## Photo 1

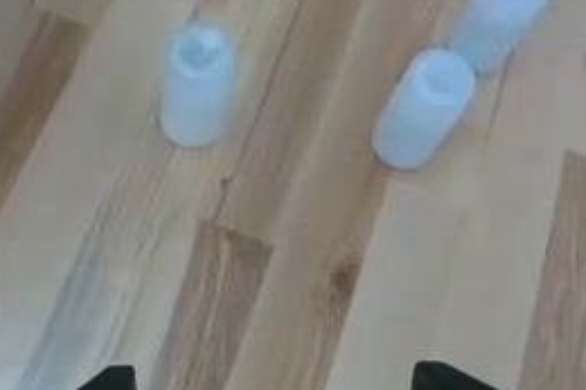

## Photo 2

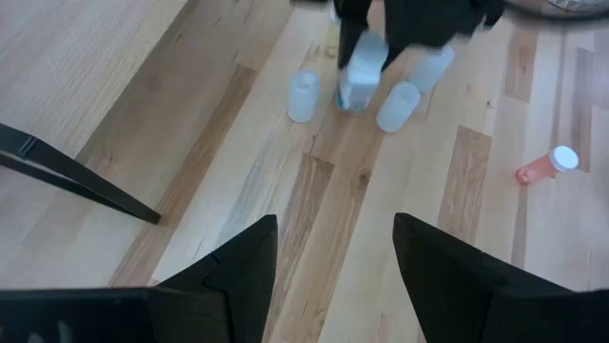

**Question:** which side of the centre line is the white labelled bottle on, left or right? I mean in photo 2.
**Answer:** right

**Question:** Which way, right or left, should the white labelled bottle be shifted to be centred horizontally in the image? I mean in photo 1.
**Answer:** left

